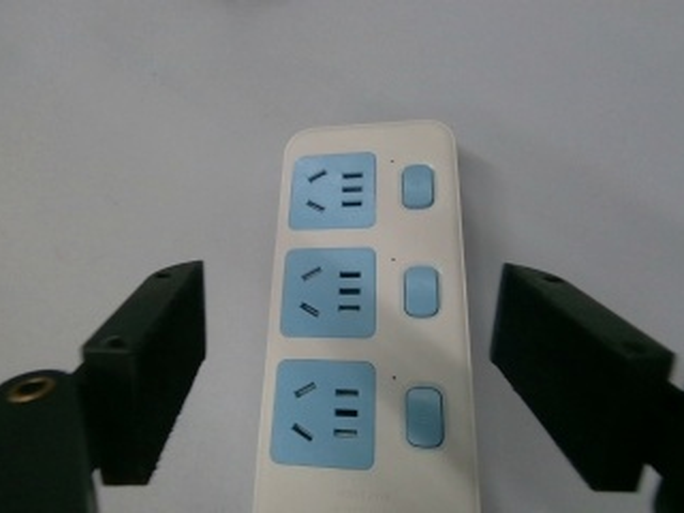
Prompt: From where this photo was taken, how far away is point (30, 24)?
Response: 11.7 in

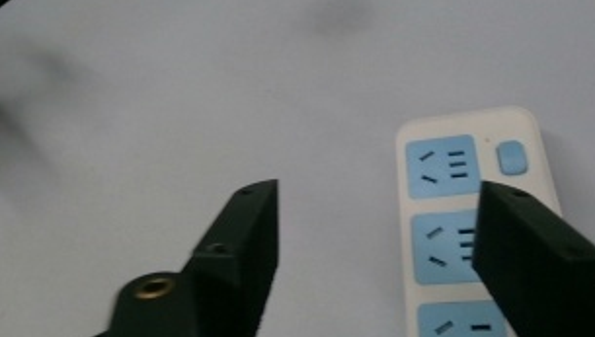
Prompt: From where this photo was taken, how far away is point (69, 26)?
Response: 18.4 in

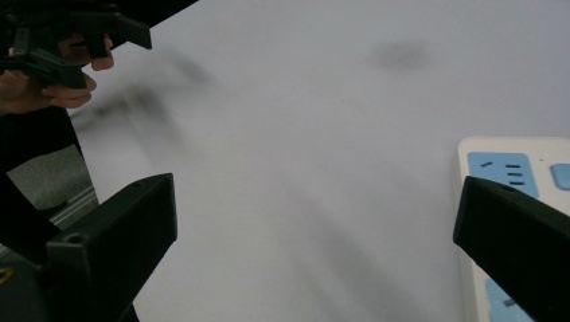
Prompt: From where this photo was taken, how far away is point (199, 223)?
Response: 10.1 in

